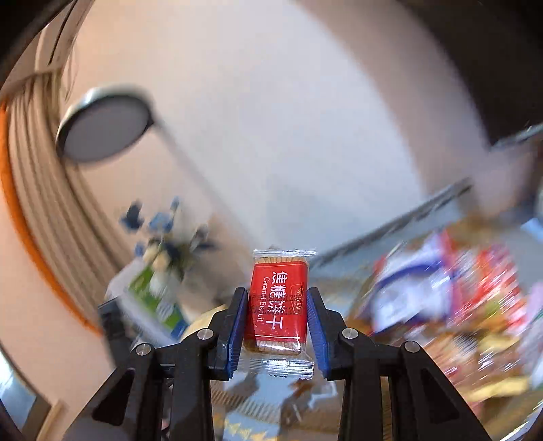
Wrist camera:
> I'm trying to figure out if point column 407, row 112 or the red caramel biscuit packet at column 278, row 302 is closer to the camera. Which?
red caramel biscuit packet at column 278, row 302
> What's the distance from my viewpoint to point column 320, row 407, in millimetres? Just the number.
198
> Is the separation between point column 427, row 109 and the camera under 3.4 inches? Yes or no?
no
